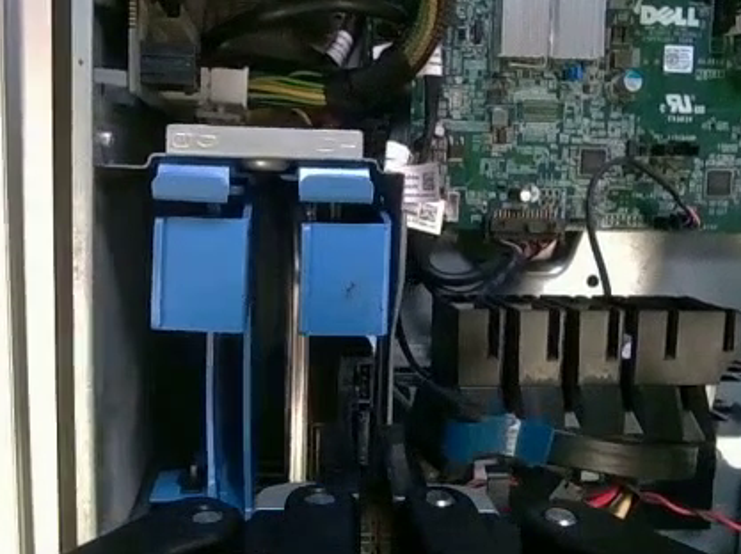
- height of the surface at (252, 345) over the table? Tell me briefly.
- The surface at (252, 345) is 11.8 cm above the table.
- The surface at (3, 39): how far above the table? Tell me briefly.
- Measured up from the table, the surface at (3, 39) is at 0.0 cm.
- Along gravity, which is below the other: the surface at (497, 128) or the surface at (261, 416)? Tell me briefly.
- The one that's lower is the surface at (497, 128).
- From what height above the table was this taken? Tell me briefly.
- The camera is 31.7 cm above the table.
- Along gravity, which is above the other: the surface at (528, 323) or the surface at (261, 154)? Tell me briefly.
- Of the surface at (528, 323) and the surface at (261, 154), the surface at (261, 154) is higher.
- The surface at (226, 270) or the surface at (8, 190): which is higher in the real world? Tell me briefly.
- The one that's higher is the surface at (226, 270).
